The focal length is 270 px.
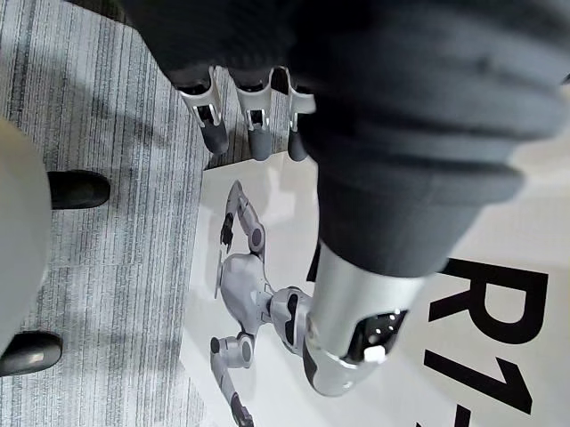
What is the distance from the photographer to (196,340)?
21.34 inches

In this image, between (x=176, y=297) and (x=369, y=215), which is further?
(x=176, y=297)

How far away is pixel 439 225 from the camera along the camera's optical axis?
6.4 cm

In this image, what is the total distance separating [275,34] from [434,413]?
223mm

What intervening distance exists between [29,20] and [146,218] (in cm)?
38.5

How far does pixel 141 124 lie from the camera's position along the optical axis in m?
0.543

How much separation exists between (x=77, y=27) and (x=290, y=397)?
2.287 ft

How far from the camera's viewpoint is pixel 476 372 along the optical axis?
15.8 cm

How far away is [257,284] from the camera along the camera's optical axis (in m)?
0.355

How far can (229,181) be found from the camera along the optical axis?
490 mm

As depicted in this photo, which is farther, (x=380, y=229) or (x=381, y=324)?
(x=381, y=324)

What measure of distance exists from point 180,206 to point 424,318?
0.535 meters

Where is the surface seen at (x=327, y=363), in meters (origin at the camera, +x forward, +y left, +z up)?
(0.110, -0.014, -0.058)

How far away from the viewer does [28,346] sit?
466 mm

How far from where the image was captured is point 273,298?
323 millimetres

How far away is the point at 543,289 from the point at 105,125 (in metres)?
0.650

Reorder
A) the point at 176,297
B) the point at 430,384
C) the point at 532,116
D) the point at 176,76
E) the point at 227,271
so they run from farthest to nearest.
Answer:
the point at 176,297 > the point at 227,271 > the point at 430,384 > the point at 176,76 > the point at 532,116

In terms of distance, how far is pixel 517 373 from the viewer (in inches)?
5.65

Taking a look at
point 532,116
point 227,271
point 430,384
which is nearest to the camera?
point 532,116

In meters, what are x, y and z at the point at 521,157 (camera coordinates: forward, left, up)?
(0.152, -0.128, 0.036)

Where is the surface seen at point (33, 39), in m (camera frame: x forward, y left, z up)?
(0.448, 0.446, 0.311)

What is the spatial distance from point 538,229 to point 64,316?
676mm

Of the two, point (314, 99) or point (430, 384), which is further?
point (430, 384)
